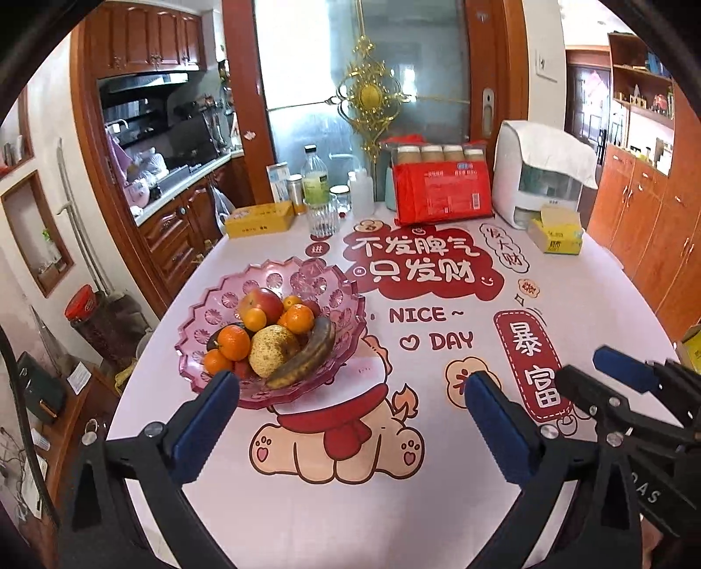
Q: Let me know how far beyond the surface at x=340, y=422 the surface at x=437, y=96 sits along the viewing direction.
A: Subtracting the depth of the surface at x=340, y=422 from that of the surface at x=437, y=96 gives 27.7 cm.
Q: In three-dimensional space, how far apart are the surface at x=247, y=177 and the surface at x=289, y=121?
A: The distance of the surface at x=247, y=177 from the surface at x=289, y=121 is about 157.6 cm.
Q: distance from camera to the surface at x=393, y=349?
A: From where the picture was taken, the surface at x=393, y=349 is about 38.3 cm away.
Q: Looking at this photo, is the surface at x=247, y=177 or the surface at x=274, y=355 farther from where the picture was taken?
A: Of the surface at x=247, y=177 and the surface at x=274, y=355, the one with the larger depth is the surface at x=247, y=177.
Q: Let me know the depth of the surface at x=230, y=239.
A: The surface at x=230, y=239 sits 68.9 cm from the camera.
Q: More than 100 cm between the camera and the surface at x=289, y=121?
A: No
